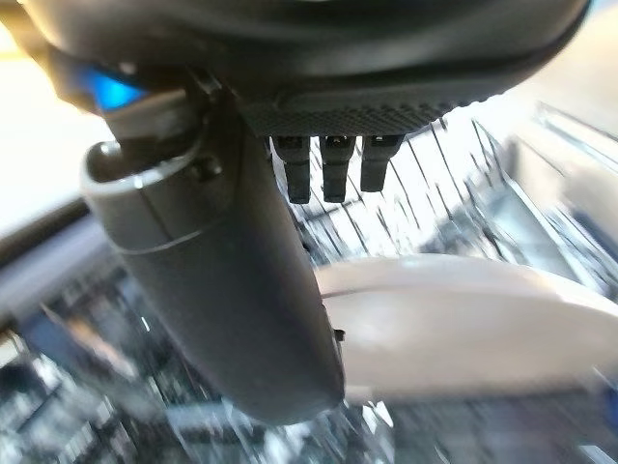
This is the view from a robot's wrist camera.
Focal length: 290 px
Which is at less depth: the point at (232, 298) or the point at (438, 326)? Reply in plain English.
Of the point at (232, 298) and the point at (438, 326), the one in front from the camera's view is the point at (232, 298).

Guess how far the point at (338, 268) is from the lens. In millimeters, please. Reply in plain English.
The estimated depth of the point at (338, 268) from the camera is 150 millimeters.

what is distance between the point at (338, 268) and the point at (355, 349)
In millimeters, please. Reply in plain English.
As the crow flies, the point at (338, 268) to the point at (355, 349) is 70 millimeters.

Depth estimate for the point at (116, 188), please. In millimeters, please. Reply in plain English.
The range from the camera to the point at (116, 188) is 50 millimeters.

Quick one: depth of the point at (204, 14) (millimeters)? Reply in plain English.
As far as I can tell, the point at (204, 14) is 38 millimeters from the camera.

